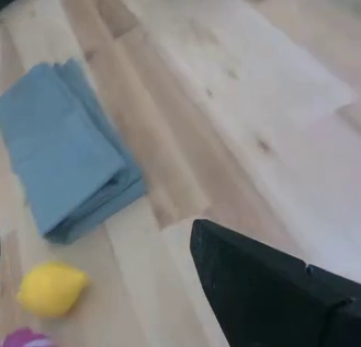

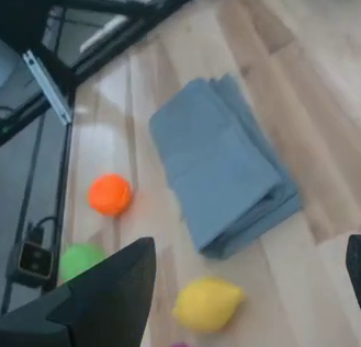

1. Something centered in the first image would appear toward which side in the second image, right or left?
right
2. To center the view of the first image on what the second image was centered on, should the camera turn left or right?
left
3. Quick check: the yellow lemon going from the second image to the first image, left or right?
left
